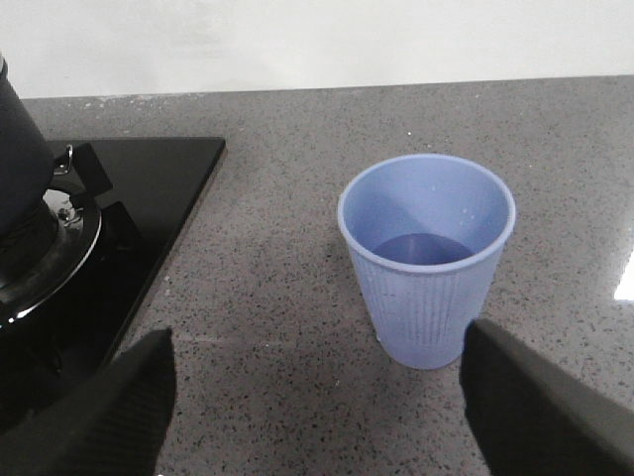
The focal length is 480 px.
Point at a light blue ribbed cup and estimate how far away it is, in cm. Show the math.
Pixel: (428, 195)
Edges: (377, 338), (448, 156)
Span in pixels = √((448 − 377)² + (338 − 156)²) = 195 px
Actual span ≈ 11.0 cm
Distance from the camera = focal length × actual span / span in pixels = 480 × 11.0 / 195 = 27.1 cm
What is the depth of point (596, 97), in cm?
44.8
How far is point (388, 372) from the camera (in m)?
0.287
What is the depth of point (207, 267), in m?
0.369
